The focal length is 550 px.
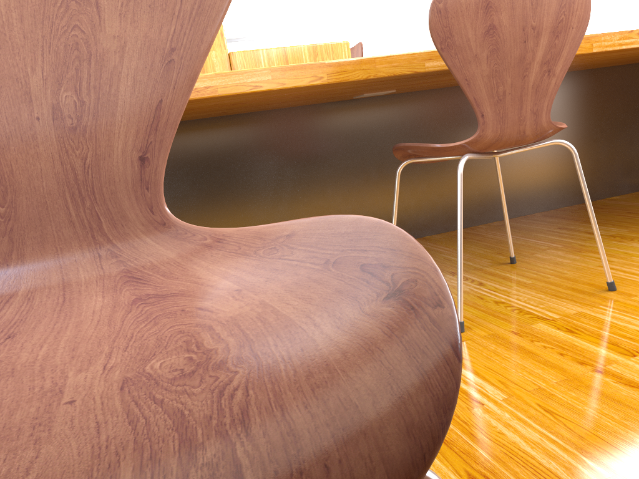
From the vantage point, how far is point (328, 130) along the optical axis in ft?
6.54

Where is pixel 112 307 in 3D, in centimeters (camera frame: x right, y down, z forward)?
(-12, 4, 33)

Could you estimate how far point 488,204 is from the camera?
7.36 ft

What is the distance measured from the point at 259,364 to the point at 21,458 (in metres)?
0.08

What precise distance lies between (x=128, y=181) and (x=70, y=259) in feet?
0.22

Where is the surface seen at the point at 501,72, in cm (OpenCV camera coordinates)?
(37, -34, 114)

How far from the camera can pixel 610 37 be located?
1.44m

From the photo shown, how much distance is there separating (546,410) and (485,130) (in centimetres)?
59

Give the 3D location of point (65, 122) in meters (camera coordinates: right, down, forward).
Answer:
(-0.18, -0.08, 0.39)

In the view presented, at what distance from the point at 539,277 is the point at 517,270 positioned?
0.31ft

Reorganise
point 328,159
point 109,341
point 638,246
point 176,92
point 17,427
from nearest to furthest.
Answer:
point 17,427
point 109,341
point 176,92
point 638,246
point 328,159

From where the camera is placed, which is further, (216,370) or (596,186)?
(596,186)

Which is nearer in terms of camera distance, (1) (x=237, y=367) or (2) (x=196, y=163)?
(1) (x=237, y=367)

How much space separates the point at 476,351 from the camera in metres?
1.07

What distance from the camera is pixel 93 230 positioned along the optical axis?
0.39 m

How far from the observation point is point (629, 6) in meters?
3.94

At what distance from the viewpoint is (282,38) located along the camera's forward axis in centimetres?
660

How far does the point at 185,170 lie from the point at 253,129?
27 cm

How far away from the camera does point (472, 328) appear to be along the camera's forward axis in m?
1.19

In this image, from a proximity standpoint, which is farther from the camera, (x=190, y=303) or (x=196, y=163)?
(x=196, y=163)

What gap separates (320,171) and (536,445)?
4.56 feet

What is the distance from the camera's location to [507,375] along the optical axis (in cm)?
96

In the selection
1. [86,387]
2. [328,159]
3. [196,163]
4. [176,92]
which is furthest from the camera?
[328,159]
